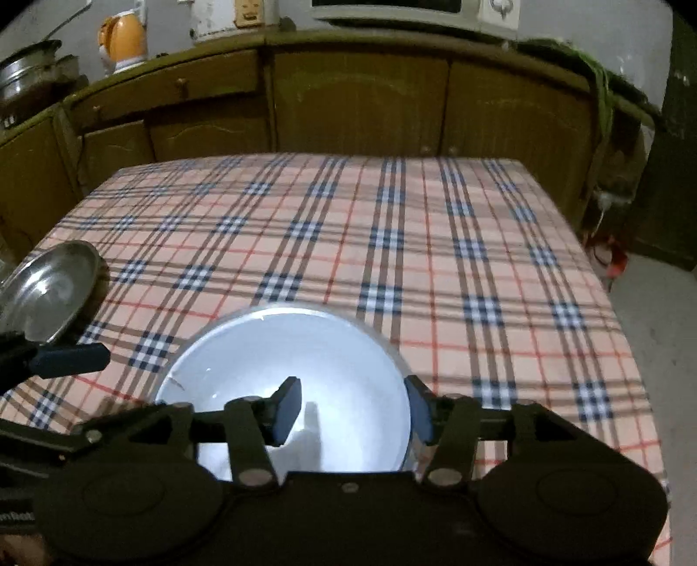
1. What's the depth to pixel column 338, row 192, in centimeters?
approximately 44.7 cm
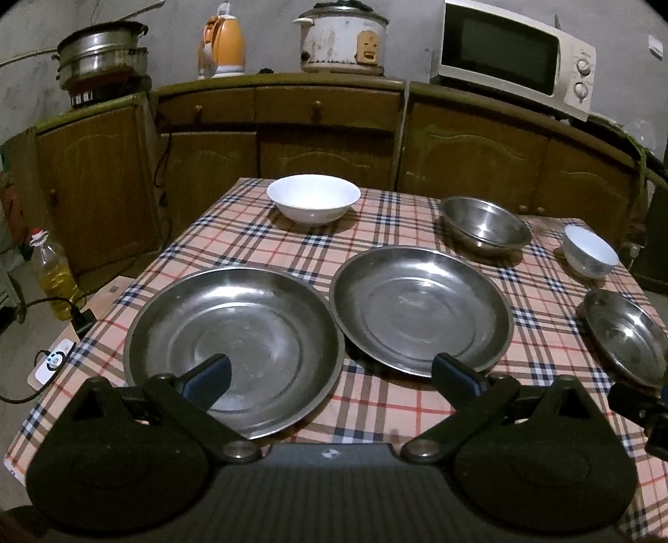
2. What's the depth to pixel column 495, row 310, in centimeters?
approximately 33.6 cm
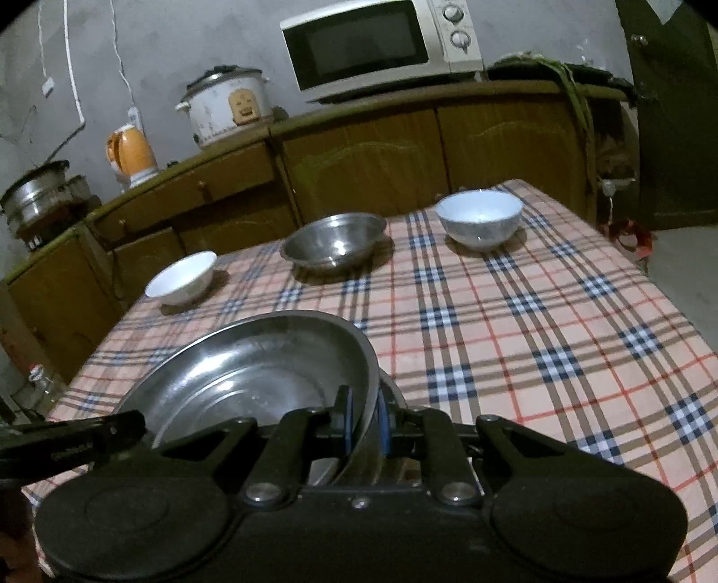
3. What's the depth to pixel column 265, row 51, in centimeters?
approximately 93.5 cm
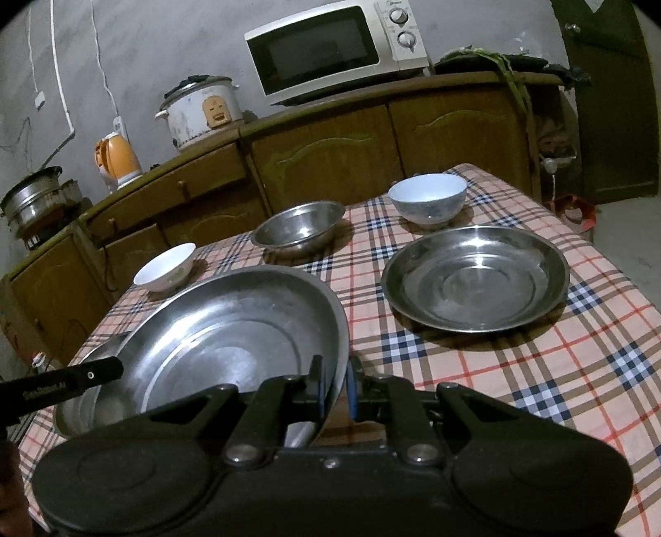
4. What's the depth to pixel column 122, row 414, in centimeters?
approximately 17.2 cm
